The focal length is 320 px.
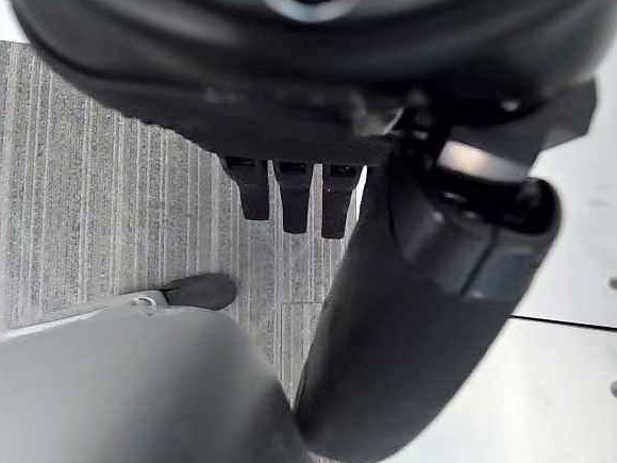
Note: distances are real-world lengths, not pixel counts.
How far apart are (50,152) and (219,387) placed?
61.8 centimetres

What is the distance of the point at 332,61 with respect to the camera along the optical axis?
0.044 m

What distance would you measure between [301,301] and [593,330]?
0.440m

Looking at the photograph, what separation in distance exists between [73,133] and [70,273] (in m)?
0.221

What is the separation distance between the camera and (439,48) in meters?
0.042

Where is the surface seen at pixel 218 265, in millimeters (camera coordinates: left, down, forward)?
(152, 58, 561)

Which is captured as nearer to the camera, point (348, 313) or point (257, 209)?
point (348, 313)

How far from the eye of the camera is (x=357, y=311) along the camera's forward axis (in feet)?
0.195

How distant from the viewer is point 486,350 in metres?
0.059

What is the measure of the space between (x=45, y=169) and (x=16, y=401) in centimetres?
60.8

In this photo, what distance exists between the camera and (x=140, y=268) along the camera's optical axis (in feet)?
1.780

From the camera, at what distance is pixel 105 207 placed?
54.3 centimetres

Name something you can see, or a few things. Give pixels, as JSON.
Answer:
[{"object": "floor", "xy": [83, 205]}]

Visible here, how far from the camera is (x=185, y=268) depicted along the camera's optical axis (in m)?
0.552

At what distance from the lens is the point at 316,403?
79 mm

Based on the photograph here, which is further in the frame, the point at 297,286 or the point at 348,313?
the point at 297,286

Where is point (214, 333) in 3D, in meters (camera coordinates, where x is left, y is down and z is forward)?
(0.029, 0.032, 0.102)

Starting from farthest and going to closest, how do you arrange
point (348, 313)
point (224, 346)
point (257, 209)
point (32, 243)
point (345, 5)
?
point (32, 243)
point (257, 209)
point (224, 346)
point (348, 313)
point (345, 5)
